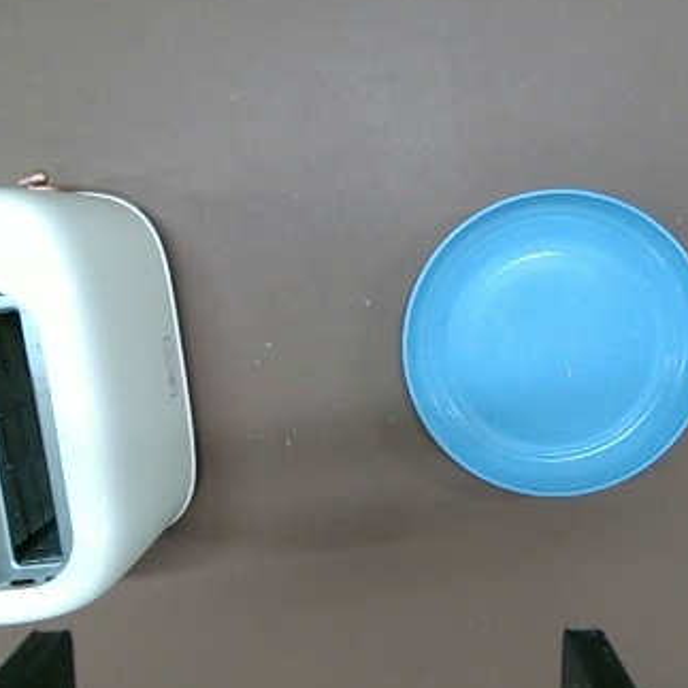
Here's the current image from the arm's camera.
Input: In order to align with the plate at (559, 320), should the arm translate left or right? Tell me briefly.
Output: The plate at (559, 320) is positioned to the gripper's right.
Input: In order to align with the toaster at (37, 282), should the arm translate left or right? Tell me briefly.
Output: The toaster at (37, 282) is positioned to the gripper's left.
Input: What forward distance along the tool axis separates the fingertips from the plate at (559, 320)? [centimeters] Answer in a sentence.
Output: The forward offset of the plate at (559, 320) from the gripper's fingertips along the gripper's pointing direction is 38.6 centimeters.
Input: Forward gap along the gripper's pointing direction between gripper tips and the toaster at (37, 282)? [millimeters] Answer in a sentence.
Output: The remaining forward travel before the fingers are even with the toaster at (37, 282) is 240 millimeters.
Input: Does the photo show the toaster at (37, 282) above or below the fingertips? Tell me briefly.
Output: In the photo, the toaster at (37, 282) is above the fingertips.
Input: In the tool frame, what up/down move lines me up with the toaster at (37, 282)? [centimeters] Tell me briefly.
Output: The gripper should go 6.7 centimeters up.
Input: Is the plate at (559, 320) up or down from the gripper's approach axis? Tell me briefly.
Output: It's up.
